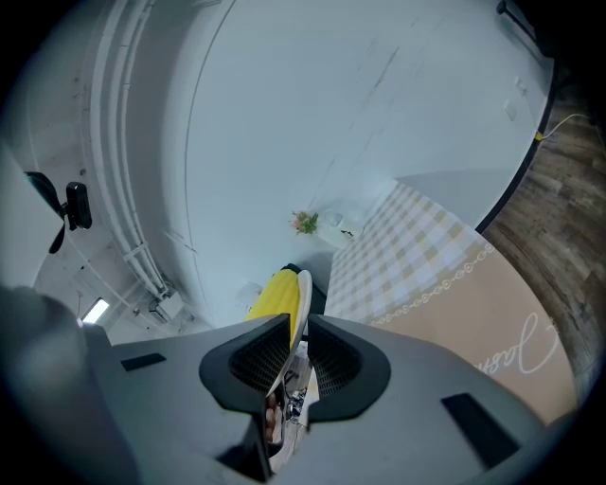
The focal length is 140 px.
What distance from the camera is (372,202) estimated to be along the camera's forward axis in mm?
732

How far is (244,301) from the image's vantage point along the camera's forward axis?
4.866 feet

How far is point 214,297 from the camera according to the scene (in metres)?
2.29

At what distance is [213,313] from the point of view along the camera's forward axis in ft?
9.63

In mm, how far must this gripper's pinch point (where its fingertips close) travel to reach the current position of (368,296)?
389

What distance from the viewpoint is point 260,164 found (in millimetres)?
791

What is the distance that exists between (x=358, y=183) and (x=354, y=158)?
0.13 m

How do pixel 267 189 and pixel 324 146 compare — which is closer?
pixel 324 146

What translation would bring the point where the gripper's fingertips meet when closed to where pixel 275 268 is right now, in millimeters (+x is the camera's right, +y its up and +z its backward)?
(-229, -183, -1194)

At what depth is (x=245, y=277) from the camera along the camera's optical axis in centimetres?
154.5

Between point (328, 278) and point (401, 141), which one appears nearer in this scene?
point (401, 141)

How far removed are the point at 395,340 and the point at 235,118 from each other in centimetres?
109.5

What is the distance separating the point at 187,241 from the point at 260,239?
47.08 inches

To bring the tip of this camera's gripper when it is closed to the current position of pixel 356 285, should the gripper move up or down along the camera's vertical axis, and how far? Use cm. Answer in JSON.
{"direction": "down", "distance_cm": 10.8}

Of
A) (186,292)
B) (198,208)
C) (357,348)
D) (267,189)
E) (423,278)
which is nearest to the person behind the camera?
(357,348)

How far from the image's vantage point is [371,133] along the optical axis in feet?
1.79

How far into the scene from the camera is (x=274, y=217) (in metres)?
0.98

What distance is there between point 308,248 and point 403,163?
0.80 metres

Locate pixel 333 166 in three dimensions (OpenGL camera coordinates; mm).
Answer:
(174, 404, -691)

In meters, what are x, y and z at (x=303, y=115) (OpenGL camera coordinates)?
(0.014, 0.647, -0.582)

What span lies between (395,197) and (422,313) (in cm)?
49.7

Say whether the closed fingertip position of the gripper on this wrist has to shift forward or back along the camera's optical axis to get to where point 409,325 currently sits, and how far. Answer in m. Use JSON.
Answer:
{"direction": "forward", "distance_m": 0.117}

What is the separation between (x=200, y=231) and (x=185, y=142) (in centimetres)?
87.3

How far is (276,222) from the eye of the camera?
1.00m

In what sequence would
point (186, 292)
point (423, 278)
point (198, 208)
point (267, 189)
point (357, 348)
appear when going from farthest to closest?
point (186, 292), point (198, 208), point (267, 189), point (423, 278), point (357, 348)

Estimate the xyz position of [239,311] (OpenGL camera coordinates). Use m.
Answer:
(-1.072, -1.189, -2.252)

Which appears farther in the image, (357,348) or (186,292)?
(186,292)
